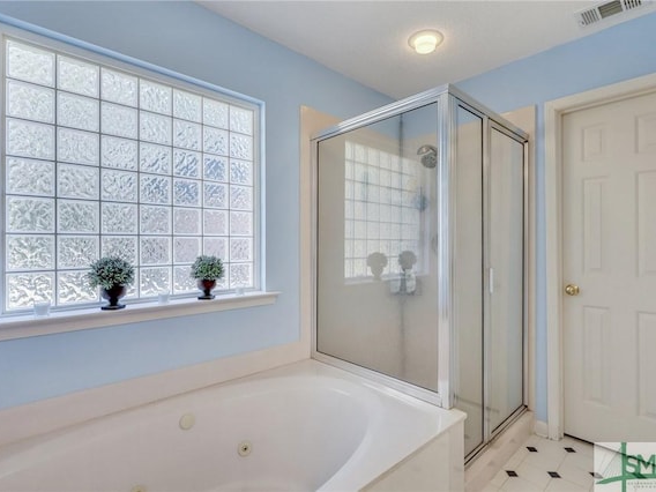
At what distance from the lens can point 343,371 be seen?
78.8 inches

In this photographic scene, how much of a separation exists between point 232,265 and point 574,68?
7.72 feet

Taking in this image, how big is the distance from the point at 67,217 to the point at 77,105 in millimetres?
496

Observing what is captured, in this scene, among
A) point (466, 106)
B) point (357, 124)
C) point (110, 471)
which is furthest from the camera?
point (357, 124)

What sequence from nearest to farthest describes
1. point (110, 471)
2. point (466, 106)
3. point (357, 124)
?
1. point (110, 471)
2. point (466, 106)
3. point (357, 124)

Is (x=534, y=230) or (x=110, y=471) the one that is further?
(x=534, y=230)

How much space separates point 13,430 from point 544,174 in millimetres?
2902

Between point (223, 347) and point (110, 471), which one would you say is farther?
point (223, 347)

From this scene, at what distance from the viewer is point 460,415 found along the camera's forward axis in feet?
4.85

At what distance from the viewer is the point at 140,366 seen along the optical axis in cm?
160

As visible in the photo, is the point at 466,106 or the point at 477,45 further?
the point at 477,45

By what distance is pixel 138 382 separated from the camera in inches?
62.4

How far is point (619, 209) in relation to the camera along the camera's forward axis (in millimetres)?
1839

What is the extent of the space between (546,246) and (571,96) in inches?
35.9

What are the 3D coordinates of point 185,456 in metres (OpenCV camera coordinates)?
(-0.63, 0.94, 1.54)

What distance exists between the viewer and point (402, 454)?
47.8 inches

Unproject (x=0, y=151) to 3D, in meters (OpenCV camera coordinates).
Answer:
(-1.24, -0.36, 1.34)

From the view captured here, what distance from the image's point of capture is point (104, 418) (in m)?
1.48

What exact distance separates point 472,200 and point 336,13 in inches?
47.9

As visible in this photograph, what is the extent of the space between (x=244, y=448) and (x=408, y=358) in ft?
3.06

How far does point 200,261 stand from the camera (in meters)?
1.78

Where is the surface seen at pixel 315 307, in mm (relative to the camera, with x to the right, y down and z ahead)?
(-76, 411, 2250)

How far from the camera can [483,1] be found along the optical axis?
167 centimetres
